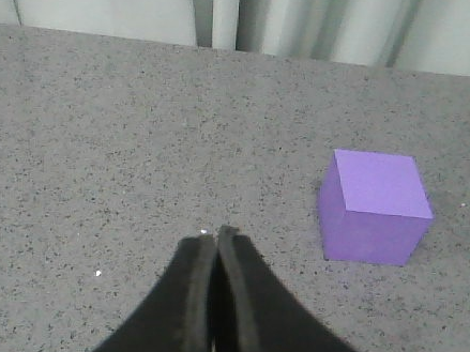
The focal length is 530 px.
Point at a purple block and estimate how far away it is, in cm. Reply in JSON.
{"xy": [374, 205], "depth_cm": 36.6}
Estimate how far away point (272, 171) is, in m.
0.463
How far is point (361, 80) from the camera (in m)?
0.571
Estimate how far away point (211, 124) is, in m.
0.500
